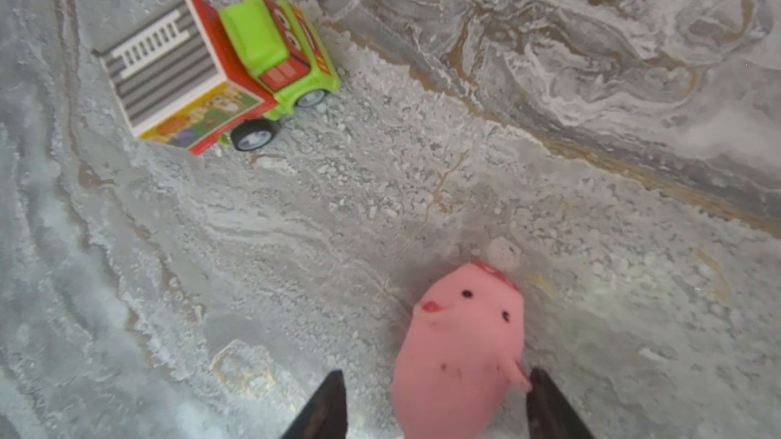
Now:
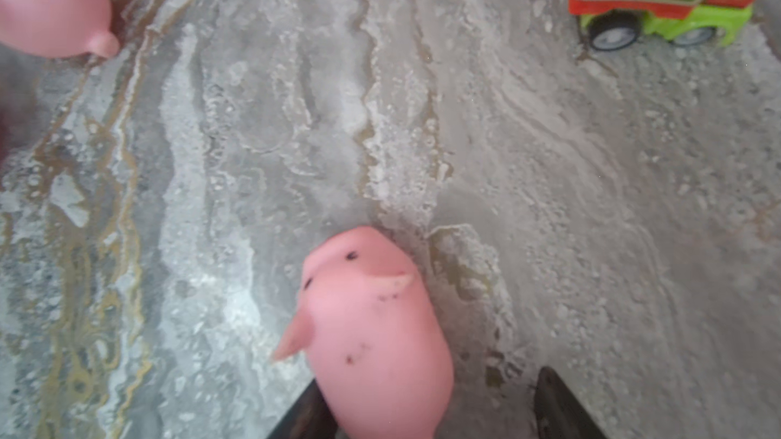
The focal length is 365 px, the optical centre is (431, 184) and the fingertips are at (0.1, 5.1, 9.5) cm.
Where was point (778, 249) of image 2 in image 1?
[462, 211]
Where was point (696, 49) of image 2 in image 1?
[330, 97]
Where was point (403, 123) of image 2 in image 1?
[154, 294]
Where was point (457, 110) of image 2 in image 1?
[186, 260]
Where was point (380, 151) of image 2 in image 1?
[149, 326]
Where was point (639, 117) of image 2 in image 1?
[316, 178]
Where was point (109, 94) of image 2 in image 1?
out of view
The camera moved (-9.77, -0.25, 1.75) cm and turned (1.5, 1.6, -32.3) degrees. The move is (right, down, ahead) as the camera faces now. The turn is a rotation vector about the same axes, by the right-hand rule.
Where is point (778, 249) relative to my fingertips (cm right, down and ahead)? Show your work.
In image 1: (462, 211)
Lens distortion: small
Without the rotation = (462, 211) rotated by (-1.5, -1.6, 32.3) degrees = (430, 230)
Parallax in x = 430 − 778 = -348 px
Pixels from centre = 430 − 431 = -1 px
Depth = (focal length × move right − pixels from centre × move ahead) ÷ parallax = (365 × (-9.77) − (-1) × 1.75) ÷ (-348) = (-3566.05 − (-1.75)) ÷ (-348) = -3564.3 ÷ (-348) = 10.2 cm
Right of the camera = (x − centre x) × depth ÷ focal length = (778 − 431) × 10.2 ÷ 365 = 9.7 cm
Down from the camera = (y − centre y) × depth ÷ focal length = (249 − 184) × 10.2 ÷ 365 = 1.8 cm
From the fingertips = (right, down, depth) − fingertips = (9.7, 1.8, 10.2) − (0.1, 5.1, 9.5) = (9.6, -3.3, 0.7) cm
If I closed now, would that point be between the fingertips? no
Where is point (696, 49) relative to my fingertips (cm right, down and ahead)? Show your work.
In image 1: (330, 97)
Lens distortion: small
Without the rotation = (330, 97) rotated by (-1.5, -1.6, 32.3) degrees = (380, 63)
Parallax in x = 380 − 696 = -316 px
Pixels from centre = 380 − 431 = -51 px
Depth = (focal length × move right − pixels from centre × move ahead) ÷ parallax = (365 × (-9.77) − (-51) × 1.75) ÷ (-316) = (-3566.05 − (-89.25)) ÷ (-316) = -3476.8 ÷ (-316) = 11.0 cm
Right of the camera ≈ 8.0 cm
Down from the camera ≈ -3.8 cm
From the fingertips = (right, down, depth) − fingertips = (8.0, -3.8, 11.0) − (0.1, 5.1, 9.5) = (7.9, -8.9, 1.5) cm
If I closed now, would that point be between the fingertips? no
